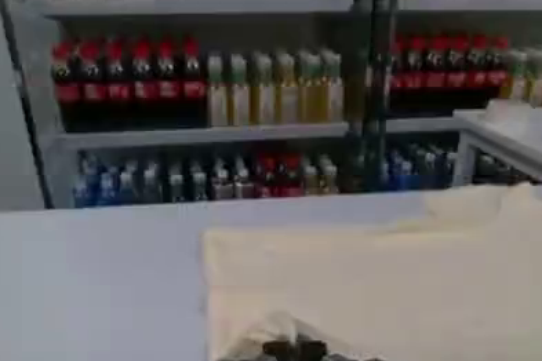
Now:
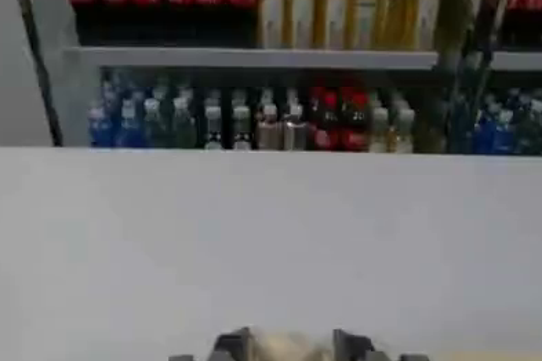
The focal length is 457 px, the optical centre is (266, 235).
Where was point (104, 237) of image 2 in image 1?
[131, 250]
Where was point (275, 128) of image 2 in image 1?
[227, 188]
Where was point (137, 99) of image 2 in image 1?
[113, 173]
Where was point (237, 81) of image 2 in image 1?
[193, 154]
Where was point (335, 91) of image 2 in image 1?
[273, 156]
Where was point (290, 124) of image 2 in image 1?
[239, 184]
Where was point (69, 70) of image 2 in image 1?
[54, 154]
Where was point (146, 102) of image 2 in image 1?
[122, 174]
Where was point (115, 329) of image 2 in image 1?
[149, 286]
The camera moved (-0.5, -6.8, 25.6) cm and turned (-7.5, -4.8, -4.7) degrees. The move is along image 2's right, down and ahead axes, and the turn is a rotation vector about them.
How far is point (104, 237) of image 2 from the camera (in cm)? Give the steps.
Match in image 1: (131, 250)
Lens distortion: small
Without the rotation = (131, 250) rotated by (7.5, 4.8, 4.7) degrees = (173, 181)
Parallax in x = 173 − 104 = 69 px
Pixels from centre = 173 − 266 = -93 px
Depth = (focal length × move right − pixels from centre × move ahead) / parallax = (457 × (-0.5) − (-93) × 25.6) / 69 = (-228.5 − (-2380.8)) / 69 = 2152.3 / 69 = 31.2 cm
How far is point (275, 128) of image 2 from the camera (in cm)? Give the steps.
Match in image 1: (227, 188)
Lens distortion: small
Without the rotation = (227, 188) rotated by (7.5, 4.8, 4.7) degrees = (271, 125)
Parallax in x = 271 − 275 = -4 px, too small to triangulate
Depth by eye ≈ 116.0 cm
